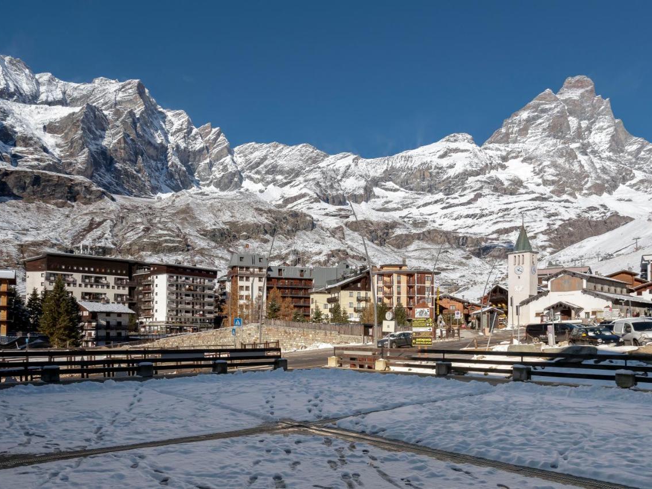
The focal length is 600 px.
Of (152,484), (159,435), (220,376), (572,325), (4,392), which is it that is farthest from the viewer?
(572,325)

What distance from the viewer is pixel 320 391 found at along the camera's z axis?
21576 mm

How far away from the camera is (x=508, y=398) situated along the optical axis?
64.8 ft

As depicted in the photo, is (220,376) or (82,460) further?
(220,376)

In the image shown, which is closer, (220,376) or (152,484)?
(152,484)

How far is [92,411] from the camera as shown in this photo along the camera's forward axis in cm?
1720

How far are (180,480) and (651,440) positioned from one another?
1018 cm

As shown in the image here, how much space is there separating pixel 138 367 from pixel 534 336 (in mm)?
44057

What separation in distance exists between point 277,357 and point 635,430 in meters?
19.8

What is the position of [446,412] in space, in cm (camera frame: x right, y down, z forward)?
(342, 479, 1710)

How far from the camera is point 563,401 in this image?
1893 centimetres

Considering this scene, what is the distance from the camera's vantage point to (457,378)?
25398 millimetres

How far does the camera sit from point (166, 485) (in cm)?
1028

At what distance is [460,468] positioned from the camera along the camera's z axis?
11486 mm

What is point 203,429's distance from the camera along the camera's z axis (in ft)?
49.0

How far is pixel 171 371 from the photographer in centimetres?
5814

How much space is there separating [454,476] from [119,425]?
28.7 ft

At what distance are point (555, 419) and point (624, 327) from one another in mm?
33323

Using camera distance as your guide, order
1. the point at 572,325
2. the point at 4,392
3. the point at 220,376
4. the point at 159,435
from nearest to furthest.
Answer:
the point at 159,435 < the point at 4,392 < the point at 220,376 < the point at 572,325

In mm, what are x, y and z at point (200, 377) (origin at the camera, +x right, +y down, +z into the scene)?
(-5531, 5867, 26396)

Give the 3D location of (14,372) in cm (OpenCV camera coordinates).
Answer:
(-1173, 482, 2252)

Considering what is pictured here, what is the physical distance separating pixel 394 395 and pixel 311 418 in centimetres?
523

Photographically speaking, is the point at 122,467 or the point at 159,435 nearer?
the point at 122,467
